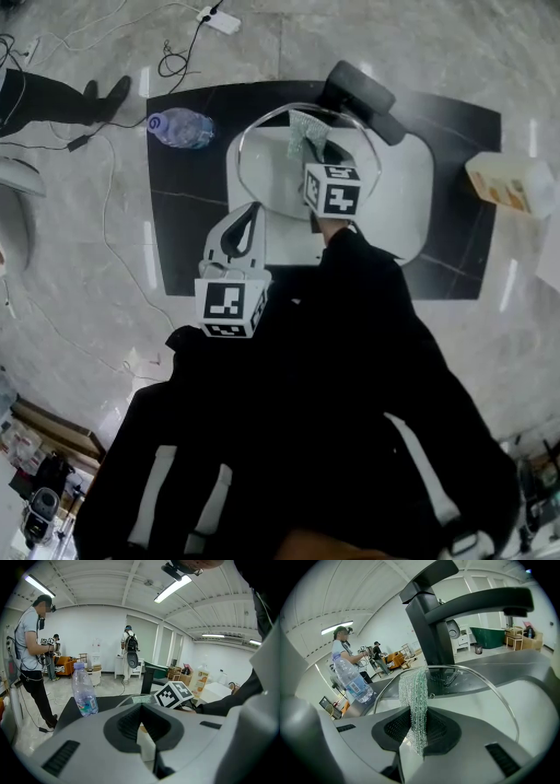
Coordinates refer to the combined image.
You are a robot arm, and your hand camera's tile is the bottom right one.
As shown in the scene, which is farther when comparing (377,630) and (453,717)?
(377,630)

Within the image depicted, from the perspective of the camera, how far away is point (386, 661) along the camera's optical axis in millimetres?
2761

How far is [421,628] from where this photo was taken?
90mm

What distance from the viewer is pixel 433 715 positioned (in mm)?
75

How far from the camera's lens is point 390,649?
109.77 inches

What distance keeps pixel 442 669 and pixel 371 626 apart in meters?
3.861

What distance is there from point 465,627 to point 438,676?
216.7 cm

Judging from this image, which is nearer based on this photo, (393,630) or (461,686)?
(461,686)

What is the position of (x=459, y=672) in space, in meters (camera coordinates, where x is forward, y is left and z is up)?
(0.127, -0.086, 0.002)

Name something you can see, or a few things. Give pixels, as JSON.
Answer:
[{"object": "mesh cloth", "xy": [415, 704]}]

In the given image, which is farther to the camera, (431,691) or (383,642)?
(383,642)

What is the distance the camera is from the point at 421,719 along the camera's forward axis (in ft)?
0.280

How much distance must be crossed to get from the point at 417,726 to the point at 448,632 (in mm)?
158

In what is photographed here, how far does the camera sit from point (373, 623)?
7.300ft

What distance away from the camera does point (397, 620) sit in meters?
2.039

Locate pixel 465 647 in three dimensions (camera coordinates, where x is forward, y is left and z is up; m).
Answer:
(1.876, -1.557, 0.866)

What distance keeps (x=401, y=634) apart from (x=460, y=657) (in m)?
2.231

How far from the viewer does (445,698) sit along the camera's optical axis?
0.366 feet
